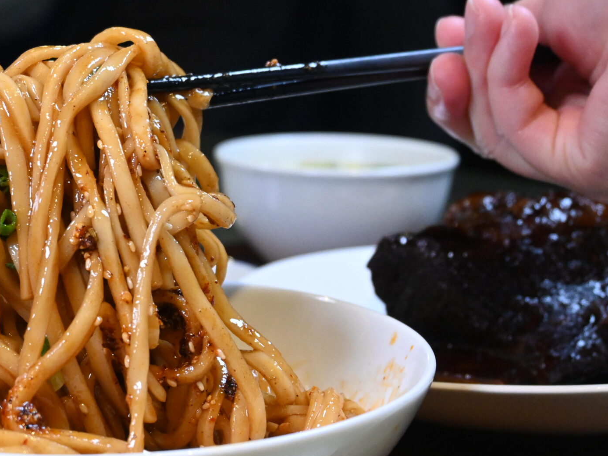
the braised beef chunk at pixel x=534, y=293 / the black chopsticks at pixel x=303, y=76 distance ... 4 inches
